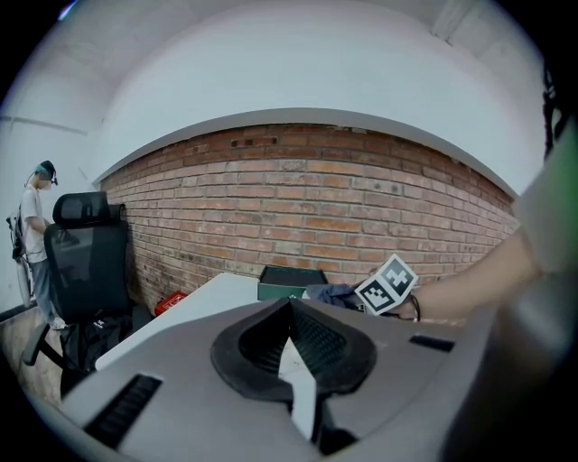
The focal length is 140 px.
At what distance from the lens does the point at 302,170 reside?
53.4cm

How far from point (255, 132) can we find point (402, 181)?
69.7 cm

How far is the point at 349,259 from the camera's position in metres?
0.550

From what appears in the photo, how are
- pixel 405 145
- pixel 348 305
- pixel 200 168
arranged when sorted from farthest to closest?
1. pixel 200 168
2. pixel 405 145
3. pixel 348 305

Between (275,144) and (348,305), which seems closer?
(348,305)

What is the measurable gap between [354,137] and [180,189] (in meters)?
0.914

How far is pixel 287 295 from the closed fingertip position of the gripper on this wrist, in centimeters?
37.0

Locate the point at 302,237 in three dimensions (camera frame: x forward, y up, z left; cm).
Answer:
(56.7, -2.9, -5.4)

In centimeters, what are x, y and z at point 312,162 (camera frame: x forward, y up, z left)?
(52.5, 28.2, -9.8)

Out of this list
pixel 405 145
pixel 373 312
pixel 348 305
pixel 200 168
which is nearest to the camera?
pixel 373 312

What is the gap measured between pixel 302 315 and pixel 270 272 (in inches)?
18.66

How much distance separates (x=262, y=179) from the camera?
1.839 feet

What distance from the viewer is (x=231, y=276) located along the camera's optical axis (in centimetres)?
61.2

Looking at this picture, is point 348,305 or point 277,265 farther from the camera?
point 277,265

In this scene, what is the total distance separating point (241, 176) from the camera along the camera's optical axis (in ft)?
1.872

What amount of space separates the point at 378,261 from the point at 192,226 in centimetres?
92.8

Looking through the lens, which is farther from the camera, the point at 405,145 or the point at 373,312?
the point at 405,145

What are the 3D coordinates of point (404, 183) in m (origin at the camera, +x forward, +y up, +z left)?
(0.481, 0.210, -0.509)

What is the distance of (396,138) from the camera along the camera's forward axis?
1.490 feet

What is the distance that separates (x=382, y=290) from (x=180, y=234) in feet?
2.983

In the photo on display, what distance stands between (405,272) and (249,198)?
0.582 metres

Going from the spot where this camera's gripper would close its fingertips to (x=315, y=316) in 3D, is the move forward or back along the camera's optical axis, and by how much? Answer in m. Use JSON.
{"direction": "back", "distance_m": 0.031}

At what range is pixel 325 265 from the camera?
1.863 ft

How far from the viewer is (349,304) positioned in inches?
11.42

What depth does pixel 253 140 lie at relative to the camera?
21.36 inches

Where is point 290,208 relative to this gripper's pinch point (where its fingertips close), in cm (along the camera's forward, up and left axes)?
(44.9, 14.5, 0.3)

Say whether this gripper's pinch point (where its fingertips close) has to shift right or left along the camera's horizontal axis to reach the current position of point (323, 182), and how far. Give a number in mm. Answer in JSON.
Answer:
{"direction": "right", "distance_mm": 133}
